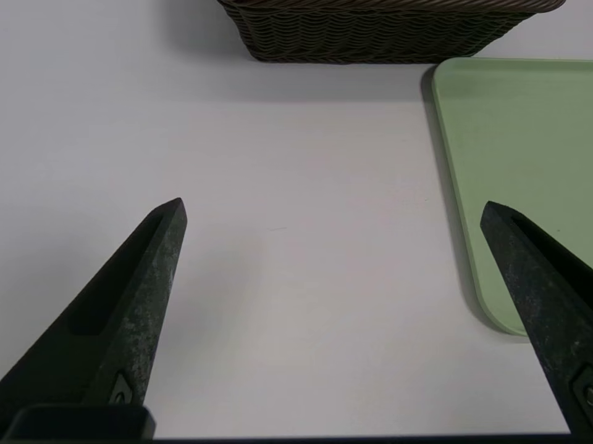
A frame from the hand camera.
The camera sees the spot at column 70, row 84 at a depth of 365 millimetres.
Of the spot at column 352, row 279 and the spot at column 81, row 38, the more distant from the viewpoint is the spot at column 81, row 38.
Comparing the spot at column 120, row 46 and the spot at column 354, row 335, the more distant object is the spot at column 120, row 46.
